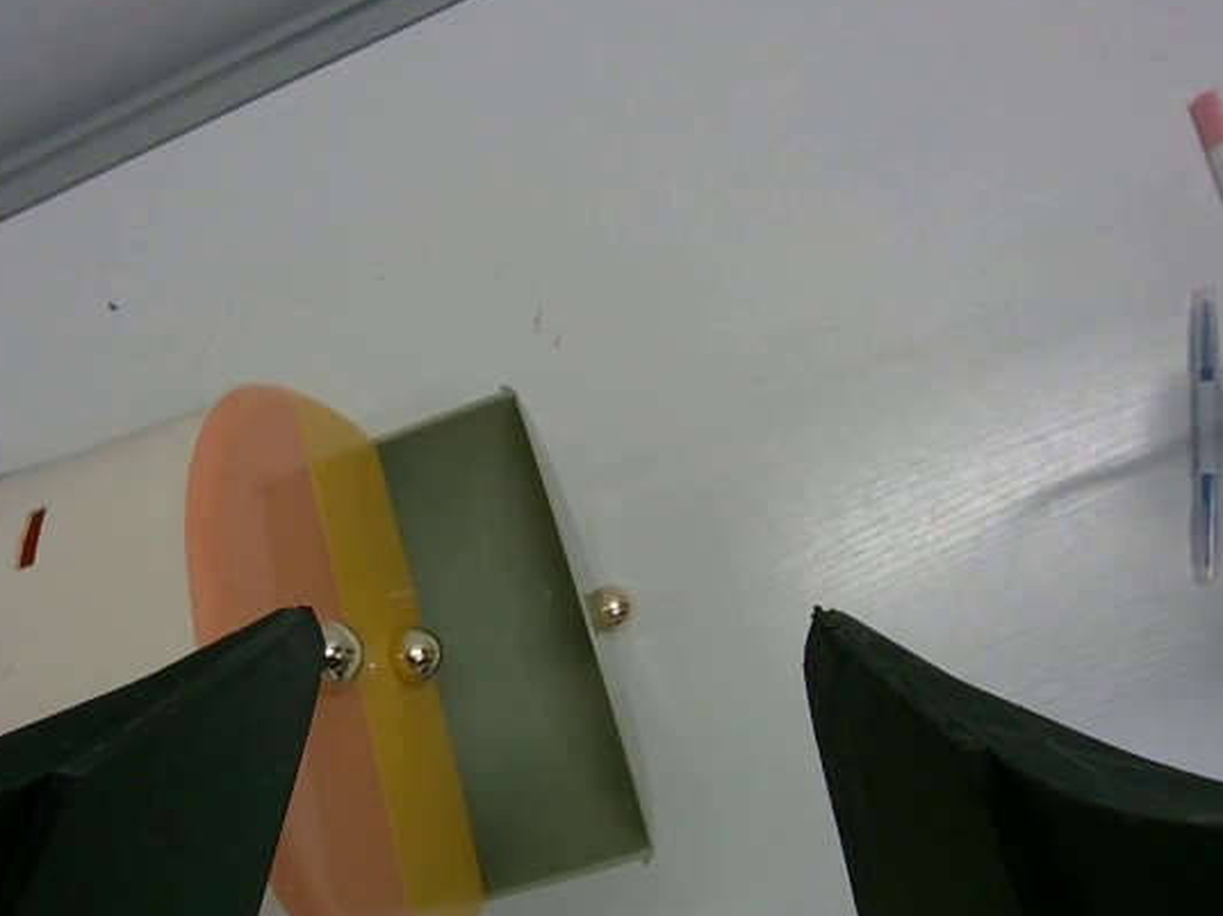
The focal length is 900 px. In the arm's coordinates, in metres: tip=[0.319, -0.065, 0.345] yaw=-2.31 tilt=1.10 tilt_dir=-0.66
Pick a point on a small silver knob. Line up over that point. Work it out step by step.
Small silver knob: at (609, 602)
Spot straight below the gripper: (678, 689)
Error right in the image ~ -0.028 m
Error up in the image ~ 0.040 m
Image right, in the arm's axes = (cos(yaw), sin(yaw)) = (cos(-2.31), sin(-2.31)) = (-0.674, -0.739)
Image up, in the arm's axes = (-sin(yaw), cos(yaw)) = (0.739, -0.674)
Move = error right * image right + error up * image up = -0.028 * (-0.674, -0.739) + 0.040 * (0.739, -0.674) = (0.048, -0.006) m
Goal = tip + move = (0.319, -0.065) + (0.048, -0.006) = (0.367, -0.071) m
Distance to move = sqrt(0.048**2 + (-0.006)**2) = 0.048 m
Lined up already (within 0.02 m)? 0.048 >= 0.02, so no
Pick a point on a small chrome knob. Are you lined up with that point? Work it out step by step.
Small chrome knob: at (345, 671)
Spot straight below the gripper: (678, 689)
Error right in the image ~ -0.093 m
Error up in the image ~ 0.001 m
Image right, in the arm's axes = (cos(yaw), sin(yaw)) = (cos(-2.31), sin(-2.31)) = (-0.674, -0.739)
Image up, in the arm's axes = (-sin(yaw), cos(yaw)) = (0.739, -0.674)
Move = error right * image right + error up * image up = -0.093 * (-0.674, -0.739) + 0.001 * (0.739, -0.674) = (0.063, 0.068) m
Goal = tip + move = (0.319, -0.065) + (0.063, 0.068) = (0.382, 0.003) m
Distance to move = sqrt(0.063**2 + 0.068**2) = 0.093 m
Lined up (within 0.02 m)? 0.093 >= 0.02, so no
